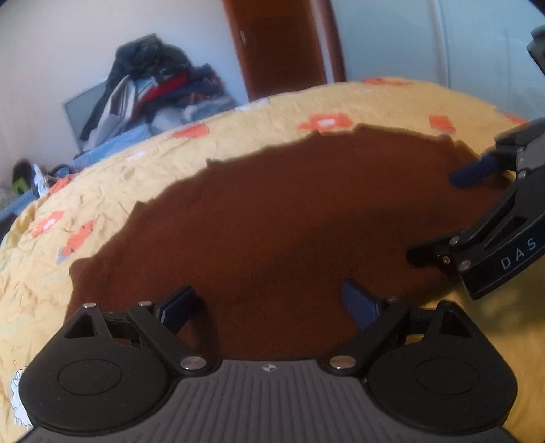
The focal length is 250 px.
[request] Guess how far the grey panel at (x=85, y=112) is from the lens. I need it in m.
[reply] 1.72 m.
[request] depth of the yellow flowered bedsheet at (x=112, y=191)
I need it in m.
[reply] 0.38 m.
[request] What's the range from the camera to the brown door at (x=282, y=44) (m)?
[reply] 1.99 m.
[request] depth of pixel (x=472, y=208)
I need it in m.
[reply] 0.17 m.
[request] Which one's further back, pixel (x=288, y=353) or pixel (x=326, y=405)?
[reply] Pixel (x=288, y=353).
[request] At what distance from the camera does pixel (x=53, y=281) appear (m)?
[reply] 0.22 m.
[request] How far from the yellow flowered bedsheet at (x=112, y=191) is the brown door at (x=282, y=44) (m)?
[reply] 2.38 m.
